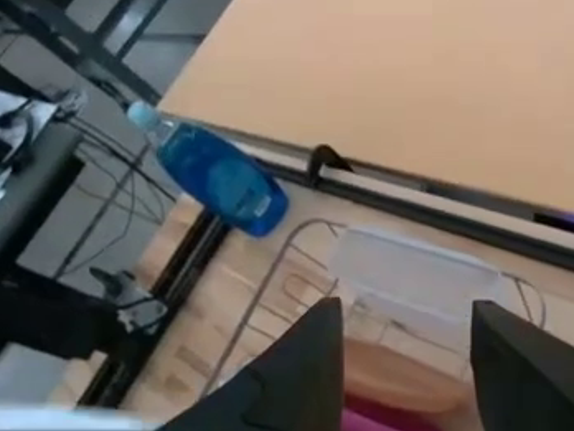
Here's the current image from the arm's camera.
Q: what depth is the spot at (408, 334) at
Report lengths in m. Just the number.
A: 0.638
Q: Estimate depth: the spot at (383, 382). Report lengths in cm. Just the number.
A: 47.4
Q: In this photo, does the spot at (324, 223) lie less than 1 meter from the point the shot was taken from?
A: yes
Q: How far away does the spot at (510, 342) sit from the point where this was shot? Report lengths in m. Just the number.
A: 0.079
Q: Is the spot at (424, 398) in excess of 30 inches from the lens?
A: no
